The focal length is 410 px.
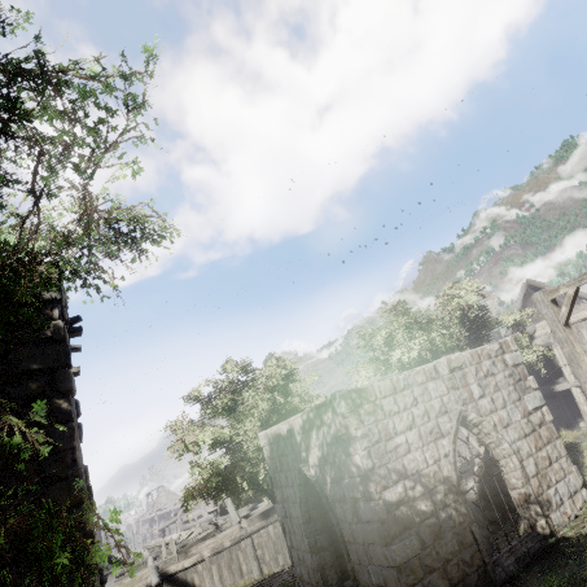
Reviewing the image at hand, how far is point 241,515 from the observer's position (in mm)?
29170

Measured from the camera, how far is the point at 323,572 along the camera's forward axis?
11.1m

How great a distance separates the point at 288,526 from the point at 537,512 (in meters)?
6.89

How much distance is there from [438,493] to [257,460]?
978 centimetres

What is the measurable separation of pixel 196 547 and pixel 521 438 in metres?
20.2

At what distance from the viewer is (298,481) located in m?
11.4

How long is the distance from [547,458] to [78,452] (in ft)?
34.5

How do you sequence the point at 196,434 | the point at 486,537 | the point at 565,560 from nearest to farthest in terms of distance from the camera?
the point at 565,560 < the point at 486,537 < the point at 196,434

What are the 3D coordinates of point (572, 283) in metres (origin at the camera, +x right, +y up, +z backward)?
(5.93, 0.21, -8.15)

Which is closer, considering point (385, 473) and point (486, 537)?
point (385, 473)

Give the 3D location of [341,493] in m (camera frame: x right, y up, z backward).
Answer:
(1.16, -4.45, -9.54)

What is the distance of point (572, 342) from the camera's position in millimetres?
8491

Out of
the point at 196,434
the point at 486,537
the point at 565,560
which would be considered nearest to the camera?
the point at 565,560

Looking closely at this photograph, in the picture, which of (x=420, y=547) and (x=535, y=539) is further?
(x=535, y=539)

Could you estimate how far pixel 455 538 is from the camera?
855 centimetres

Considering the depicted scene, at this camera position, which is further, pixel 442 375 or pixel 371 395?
pixel 442 375

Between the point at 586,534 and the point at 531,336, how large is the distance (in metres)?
15.8

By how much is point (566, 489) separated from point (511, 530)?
2033 mm

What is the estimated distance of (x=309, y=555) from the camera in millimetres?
11682

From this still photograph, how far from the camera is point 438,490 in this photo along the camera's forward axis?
8857mm

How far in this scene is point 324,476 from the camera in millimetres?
10177

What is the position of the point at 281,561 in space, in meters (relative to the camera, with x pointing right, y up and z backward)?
(-0.42, -15.09, -24.71)

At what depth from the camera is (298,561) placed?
1242 centimetres
